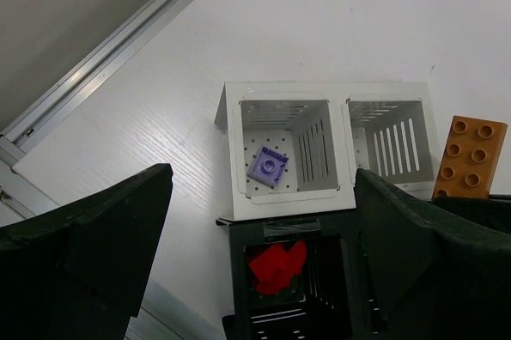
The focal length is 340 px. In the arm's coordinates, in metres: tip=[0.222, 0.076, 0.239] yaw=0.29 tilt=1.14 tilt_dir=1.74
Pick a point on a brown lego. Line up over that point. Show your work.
Brown lego: at (476, 140)
Where the gripper would land: (230, 191)
Gap right in the picture ≈ 0.151 m
Gap up in the picture ≈ 0.032 m
Picture right, in the arm's axes = (cos(yaw), sin(yaw)) = (cos(0.29), sin(0.29)) = (0.958, 0.286)
Picture up, in the arm's axes = (-sin(yaw), cos(yaw)) = (-0.286, 0.958)
Move = gap right · picture right + gap up · picture up = 0.151 · (0.958, 0.286) + 0.032 · (-0.286, 0.958) = (0.136, 0.074) m
Goal = tip + move = (0.222, 0.076) + (0.136, 0.074) = (0.358, 0.150) m
Length of the move = √(0.136² + 0.074²) = 0.155 m
Lined up before moving (within 0.02 m)? 0.155 ≥ 0.02, so no
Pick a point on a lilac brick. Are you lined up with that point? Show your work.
Lilac brick: at (268, 167)
Where the gripper would land: (230, 191)
Gap right in the picture ≈ 0.051 m
Gap up in the picture ≈ 0.034 m
Picture right, in the arm's axes = (cos(yaw), sin(yaw)) = (cos(0.29), sin(0.29)) = (0.958, 0.286)
Picture up, in the arm's axes = (-sin(yaw), cos(yaw)) = (-0.286, 0.958)
Move = gap right · picture right + gap up · picture up = 0.051 · (0.958, 0.286) + 0.034 · (-0.286, 0.958) = (0.039, 0.047) m
Goal = tip + move = (0.222, 0.076) + (0.039, 0.047) = (0.261, 0.123) m
Length of the move = √(0.039² + 0.047²) = 0.061 m
Lined up (within 0.02 m)? 0.061 ≥ 0.02, so no
